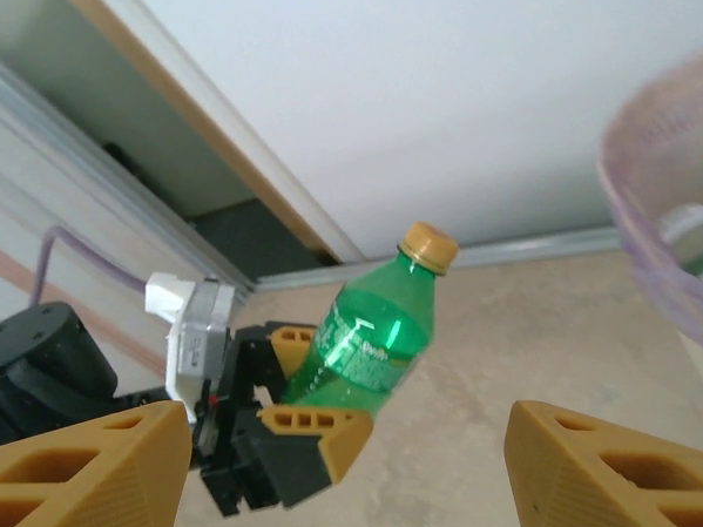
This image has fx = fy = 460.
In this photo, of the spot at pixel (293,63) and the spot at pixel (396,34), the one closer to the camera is the spot at pixel (396,34).
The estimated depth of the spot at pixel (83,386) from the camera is 0.259 m.
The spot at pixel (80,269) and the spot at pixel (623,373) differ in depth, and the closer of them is the spot at pixel (623,373).
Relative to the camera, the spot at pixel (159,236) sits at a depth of 0.959 m.
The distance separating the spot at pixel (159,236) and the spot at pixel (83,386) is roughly 0.755 m.
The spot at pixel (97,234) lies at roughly 0.867 m from the camera.
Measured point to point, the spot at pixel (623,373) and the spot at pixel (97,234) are 0.873 m apart.
